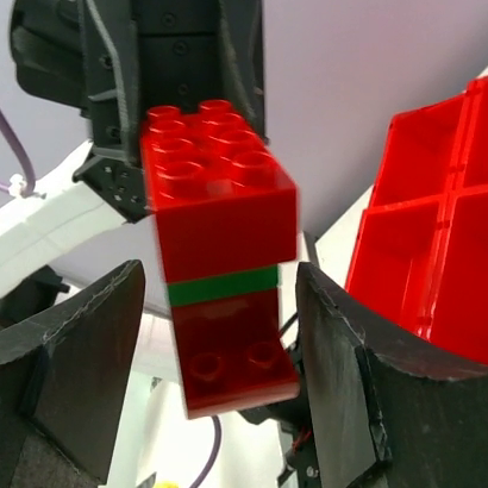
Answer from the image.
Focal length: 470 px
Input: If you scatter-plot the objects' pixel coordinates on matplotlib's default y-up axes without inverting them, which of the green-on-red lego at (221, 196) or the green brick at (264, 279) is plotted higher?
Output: The green brick
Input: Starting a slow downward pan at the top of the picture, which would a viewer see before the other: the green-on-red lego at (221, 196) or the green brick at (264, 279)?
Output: The green-on-red lego
